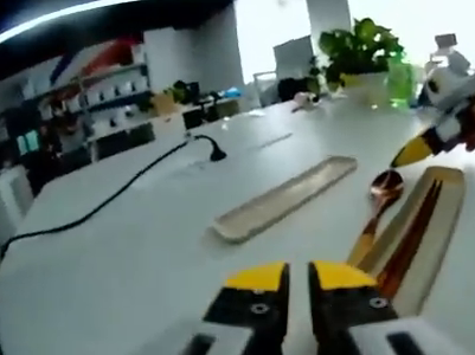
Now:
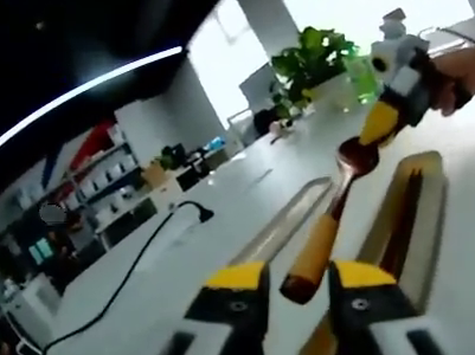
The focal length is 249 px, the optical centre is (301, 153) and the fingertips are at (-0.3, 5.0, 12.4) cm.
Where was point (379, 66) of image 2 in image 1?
[432, 88]
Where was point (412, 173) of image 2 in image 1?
[434, 183]
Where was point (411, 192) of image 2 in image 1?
[429, 201]
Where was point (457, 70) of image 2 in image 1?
out of view
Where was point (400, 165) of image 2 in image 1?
[427, 172]
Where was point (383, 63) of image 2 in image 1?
[436, 86]
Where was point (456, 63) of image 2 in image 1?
out of view
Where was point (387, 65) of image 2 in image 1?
[439, 89]
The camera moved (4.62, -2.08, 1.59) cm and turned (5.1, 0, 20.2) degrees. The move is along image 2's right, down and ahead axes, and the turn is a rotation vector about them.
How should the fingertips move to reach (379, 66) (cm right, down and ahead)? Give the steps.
Match in image 1: (432, 88)
Lens distortion: too large to triangulate
Estimated depth ≈ 29.4 cm
Right of the camera ≈ 10.1 cm
Down from the camera ≈ -11.2 cm
From the fingertips = (right, down, depth) - fingertips = (10.1, -11.2, 29.4) - (-0.3, 5.0, 12.4) = (10.4, -16.2, 17.0) cm
Between the fingers? no
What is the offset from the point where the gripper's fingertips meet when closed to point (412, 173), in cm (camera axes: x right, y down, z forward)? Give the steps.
Match in image 1: (434, 183)
Lens distortion: too large to triangulate
Estimated depth ≈ 25.3 cm
Right of the camera ≈ 12.3 cm
Down from the camera ≈ 2.1 cm
From the fingertips = (right, down, depth) - fingertips = (12.3, 2.1, 25.3) - (-0.3, 5.0, 12.4) = (12.6, -2.9, 12.9) cm
Between the fingers? no
